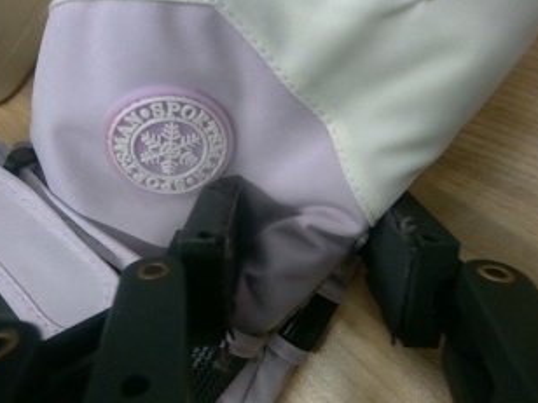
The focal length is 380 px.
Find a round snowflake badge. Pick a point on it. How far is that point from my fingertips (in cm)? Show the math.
Where the fingertips would meet: at (293, 215), depth: about 11.2 cm
Round snowflake badge: at (168, 142), depth: about 8.8 cm
Forward = object depth - fingertip depth = 8.8 - 11.2 = -2.4 cm
Right of the fingertips: about -3.1 cm
Down from the fingertips: about -1.8 cm
Total distance = sqrt(forward^2 + right^2 + down^2) = sqrt((-2.4)^2 + (-3.1)^2 + (-1.8)^2) = 4.3 cm
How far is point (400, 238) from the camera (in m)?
0.07
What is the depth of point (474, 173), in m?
0.11
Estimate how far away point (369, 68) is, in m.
0.07
